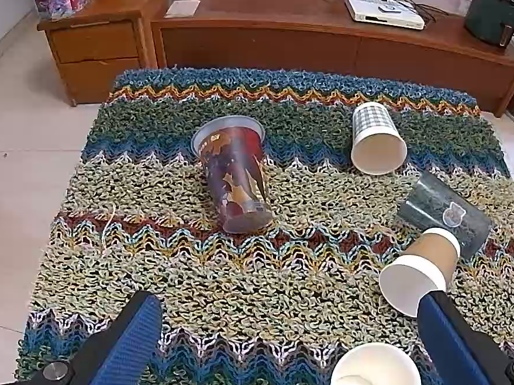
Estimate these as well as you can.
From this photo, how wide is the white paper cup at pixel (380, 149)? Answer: Roughly 6.5 cm
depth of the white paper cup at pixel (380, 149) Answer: Roughly 46.4 cm
